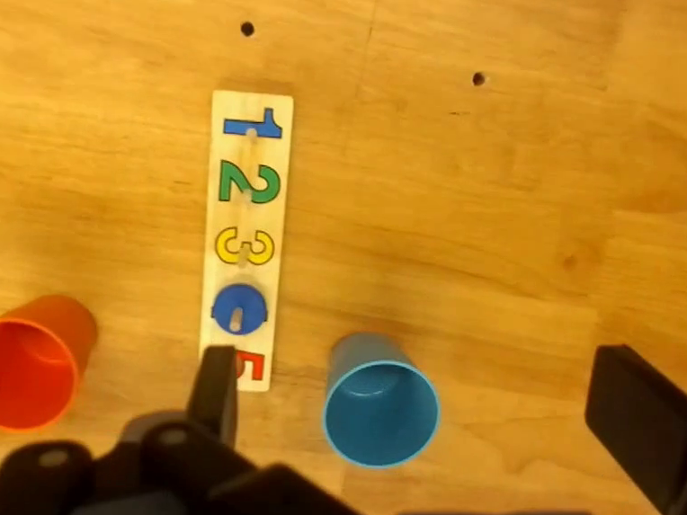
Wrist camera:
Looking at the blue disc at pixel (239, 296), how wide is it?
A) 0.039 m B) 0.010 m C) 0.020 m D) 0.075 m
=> A)
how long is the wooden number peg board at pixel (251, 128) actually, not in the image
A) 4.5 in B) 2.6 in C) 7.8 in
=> C)
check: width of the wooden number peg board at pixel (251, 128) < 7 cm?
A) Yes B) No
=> A)
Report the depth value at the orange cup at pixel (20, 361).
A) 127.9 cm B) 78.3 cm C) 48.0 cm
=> C)
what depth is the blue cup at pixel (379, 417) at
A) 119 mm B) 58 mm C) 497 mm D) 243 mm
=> C)
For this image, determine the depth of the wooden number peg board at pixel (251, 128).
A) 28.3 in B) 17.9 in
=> B)
